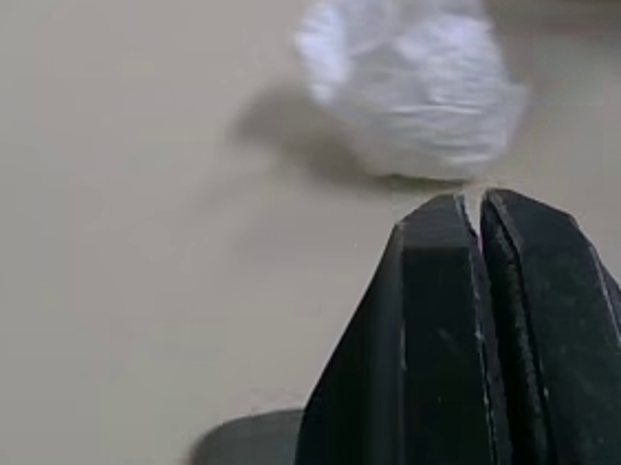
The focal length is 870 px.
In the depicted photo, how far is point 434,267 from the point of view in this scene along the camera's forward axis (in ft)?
0.247

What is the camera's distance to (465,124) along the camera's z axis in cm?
26.0

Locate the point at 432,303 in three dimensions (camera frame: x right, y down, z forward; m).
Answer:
(0.010, 0.006, 0.071)

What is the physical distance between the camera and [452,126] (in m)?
0.259

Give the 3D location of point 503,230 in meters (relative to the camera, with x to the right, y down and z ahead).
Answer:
(0.018, 0.000, 0.081)

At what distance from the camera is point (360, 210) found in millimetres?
259

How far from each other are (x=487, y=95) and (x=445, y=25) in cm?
2.5

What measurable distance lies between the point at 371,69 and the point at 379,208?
0.042m

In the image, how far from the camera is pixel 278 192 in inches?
10.58

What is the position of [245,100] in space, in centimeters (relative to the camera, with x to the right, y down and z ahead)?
(-2.2, -4.6, 30.5)

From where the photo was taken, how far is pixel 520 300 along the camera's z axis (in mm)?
72

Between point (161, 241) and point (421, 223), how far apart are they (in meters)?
0.182

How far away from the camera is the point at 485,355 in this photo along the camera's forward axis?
0.067m

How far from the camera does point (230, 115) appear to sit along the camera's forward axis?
299mm

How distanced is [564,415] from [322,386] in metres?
0.019

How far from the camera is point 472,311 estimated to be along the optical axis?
7.0 cm

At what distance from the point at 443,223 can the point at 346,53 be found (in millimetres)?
192
